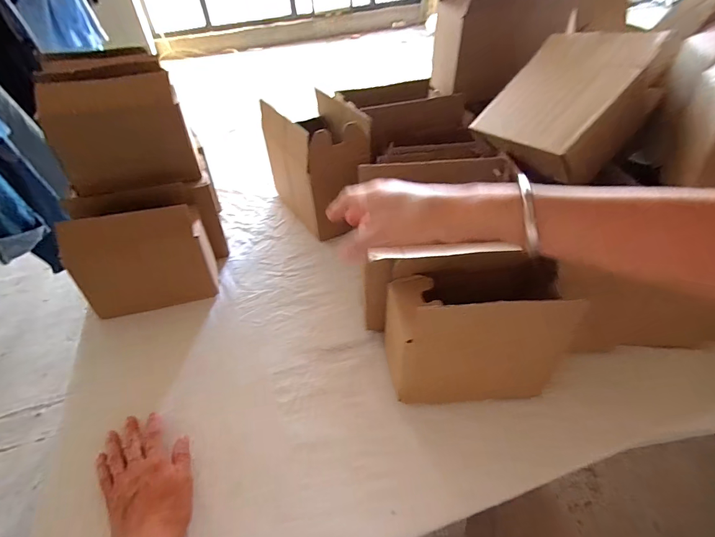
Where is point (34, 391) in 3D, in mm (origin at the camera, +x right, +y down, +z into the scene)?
(-1153, 440, 1363)

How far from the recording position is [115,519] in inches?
16.16

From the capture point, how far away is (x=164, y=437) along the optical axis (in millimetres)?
482

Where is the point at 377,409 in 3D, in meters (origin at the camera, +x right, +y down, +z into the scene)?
(0.026, 0.188, 0.512)

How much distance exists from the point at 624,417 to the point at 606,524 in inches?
31.60

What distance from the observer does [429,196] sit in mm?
309

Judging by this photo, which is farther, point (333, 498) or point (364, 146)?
point (364, 146)

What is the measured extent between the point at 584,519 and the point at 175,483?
109.7 centimetres

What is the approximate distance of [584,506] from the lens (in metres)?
1.042

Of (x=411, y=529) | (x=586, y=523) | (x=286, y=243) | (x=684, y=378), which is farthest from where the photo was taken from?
(x=586, y=523)

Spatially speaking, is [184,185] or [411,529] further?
[184,185]

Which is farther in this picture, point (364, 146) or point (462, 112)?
point (462, 112)

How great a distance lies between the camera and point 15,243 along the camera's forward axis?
4.202 feet

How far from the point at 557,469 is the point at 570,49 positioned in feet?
1.880

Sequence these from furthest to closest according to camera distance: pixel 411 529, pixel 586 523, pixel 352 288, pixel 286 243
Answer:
1. pixel 586 523
2. pixel 286 243
3. pixel 352 288
4. pixel 411 529

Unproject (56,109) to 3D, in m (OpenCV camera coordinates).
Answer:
(-0.435, -0.230, 0.553)

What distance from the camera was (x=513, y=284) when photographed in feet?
1.629

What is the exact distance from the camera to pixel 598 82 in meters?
0.493

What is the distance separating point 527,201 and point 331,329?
1.317 ft

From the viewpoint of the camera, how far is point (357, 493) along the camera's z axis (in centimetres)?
44.7

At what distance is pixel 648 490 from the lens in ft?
3.433

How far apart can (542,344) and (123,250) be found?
2.253 ft

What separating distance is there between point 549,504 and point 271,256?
629 millimetres
